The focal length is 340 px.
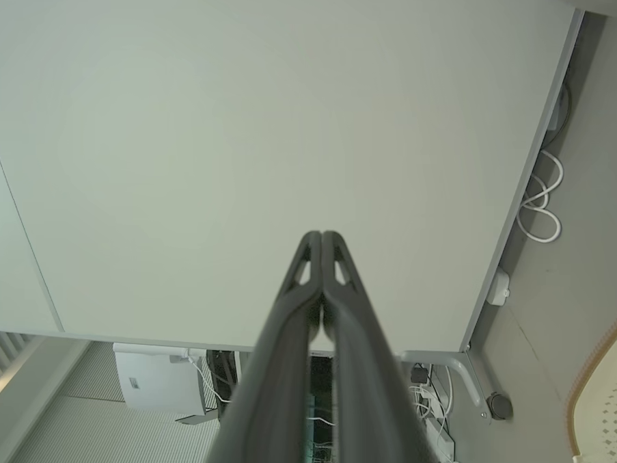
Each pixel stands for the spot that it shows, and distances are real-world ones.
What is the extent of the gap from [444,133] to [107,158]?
2.350 ft

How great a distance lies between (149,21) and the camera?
1.953 feet

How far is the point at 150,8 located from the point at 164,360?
3.155ft

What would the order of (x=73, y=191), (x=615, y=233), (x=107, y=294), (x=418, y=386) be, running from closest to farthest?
(x=615, y=233) < (x=73, y=191) < (x=107, y=294) < (x=418, y=386)

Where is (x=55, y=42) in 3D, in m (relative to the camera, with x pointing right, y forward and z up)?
(-0.473, 0.617, 0.353)

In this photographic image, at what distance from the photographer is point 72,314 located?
974 mm

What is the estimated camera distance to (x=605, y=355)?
0.393 m

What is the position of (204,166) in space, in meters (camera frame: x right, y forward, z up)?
(-0.225, 0.731, 0.141)

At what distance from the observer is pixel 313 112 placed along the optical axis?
2.173ft

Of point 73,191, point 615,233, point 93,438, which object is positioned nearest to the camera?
point 615,233

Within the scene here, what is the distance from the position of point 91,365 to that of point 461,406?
281.5 centimetres

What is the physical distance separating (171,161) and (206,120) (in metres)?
0.123

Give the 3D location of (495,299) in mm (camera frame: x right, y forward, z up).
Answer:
(512, 890, -188)

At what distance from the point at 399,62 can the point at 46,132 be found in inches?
28.86

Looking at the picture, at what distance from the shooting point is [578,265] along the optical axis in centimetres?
62.8

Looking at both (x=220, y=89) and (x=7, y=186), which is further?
(x=7, y=186)

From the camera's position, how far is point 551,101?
2.047 feet

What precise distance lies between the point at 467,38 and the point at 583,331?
0.599 meters

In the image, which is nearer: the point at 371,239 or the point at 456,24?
the point at 456,24

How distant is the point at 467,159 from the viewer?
2.270 ft

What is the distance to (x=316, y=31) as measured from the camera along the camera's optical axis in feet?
1.940

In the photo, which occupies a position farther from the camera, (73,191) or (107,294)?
(107,294)

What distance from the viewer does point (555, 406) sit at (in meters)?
0.673
